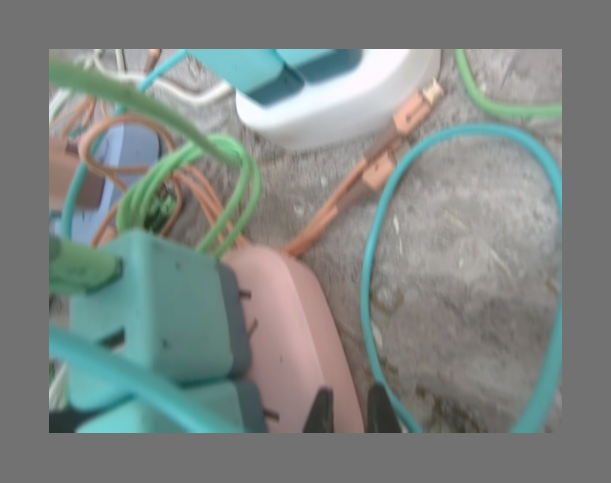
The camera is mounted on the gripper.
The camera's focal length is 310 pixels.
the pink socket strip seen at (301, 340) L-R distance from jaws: 13 millimeters to the left
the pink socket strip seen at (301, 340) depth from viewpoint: 101 millimeters
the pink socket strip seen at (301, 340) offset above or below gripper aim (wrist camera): 12 millimeters up
